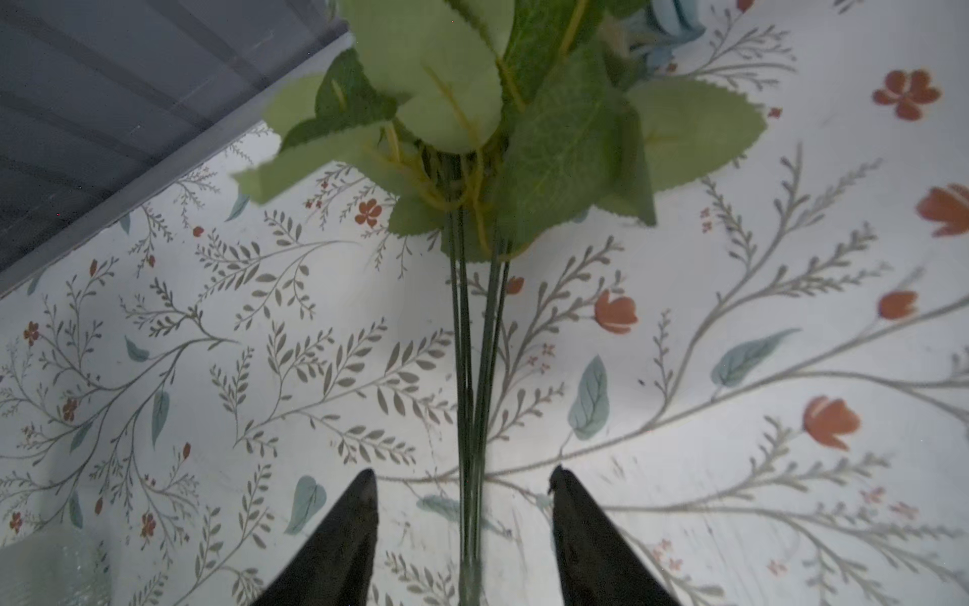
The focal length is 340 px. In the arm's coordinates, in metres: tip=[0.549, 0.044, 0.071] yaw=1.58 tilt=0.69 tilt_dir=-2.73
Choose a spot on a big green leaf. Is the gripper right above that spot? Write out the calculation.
Big green leaf: pixel (701, 122)
Going straight down, the gripper lands at: (502, 441)
Error right in the image ≈ 0.075 m
Error up in the image ≈ 0.104 m
Image right, in the arm's axes = (cos(yaw), sin(yaw)) = (cos(1.58), sin(1.58)) = (-0.009, 1.000)
Image up, in the arm's axes = (-sin(yaw), cos(yaw)) = (-1.000, -0.009)
Move = error right * image right + error up * image up = 0.075 * (-0.009, 1.000) + 0.104 * (-1.000, -0.009) = (-0.105, 0.074) m
New position = tip + move = (0.549, 0.044) + (-0.105, 0.074) = (0.444, 0.118) m
Distance to move = sqrt((-0.105)^2 + 0.074^2) = 0.128 m
Lined up (within 0.02 m)? 0.128 >= 0.02, so no
